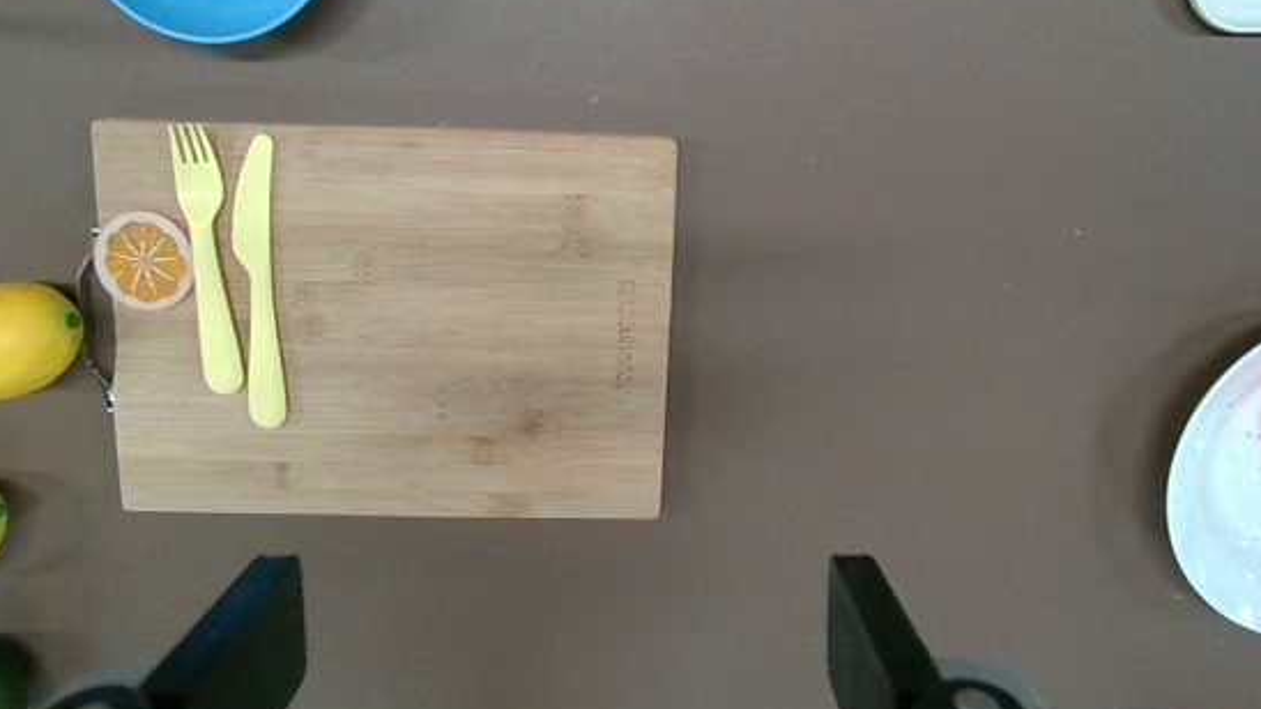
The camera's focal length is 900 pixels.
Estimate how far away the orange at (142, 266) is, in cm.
52.0
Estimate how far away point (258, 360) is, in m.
0.519
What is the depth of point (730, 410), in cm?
55.6
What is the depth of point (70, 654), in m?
0.564
